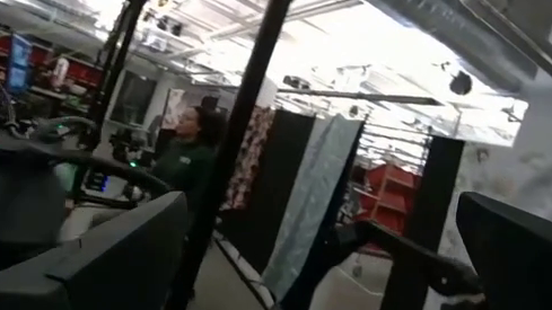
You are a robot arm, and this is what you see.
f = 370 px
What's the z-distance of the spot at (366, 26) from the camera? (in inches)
157.6 in.
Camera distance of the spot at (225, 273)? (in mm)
3747 mm.
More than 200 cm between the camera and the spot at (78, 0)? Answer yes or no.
Yes.
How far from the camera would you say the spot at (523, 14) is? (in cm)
267.4 cm.
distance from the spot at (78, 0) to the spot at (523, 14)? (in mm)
4985 mm.
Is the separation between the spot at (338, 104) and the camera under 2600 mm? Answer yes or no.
No.
